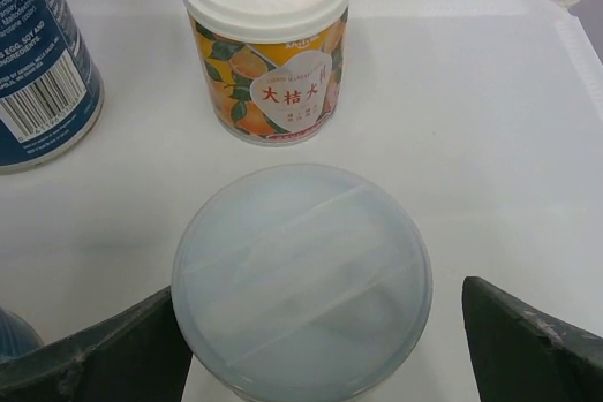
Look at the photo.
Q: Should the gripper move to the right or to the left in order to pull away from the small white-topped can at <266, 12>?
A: right
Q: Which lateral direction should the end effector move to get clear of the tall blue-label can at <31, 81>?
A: right
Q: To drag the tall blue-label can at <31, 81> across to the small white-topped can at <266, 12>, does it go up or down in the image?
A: up
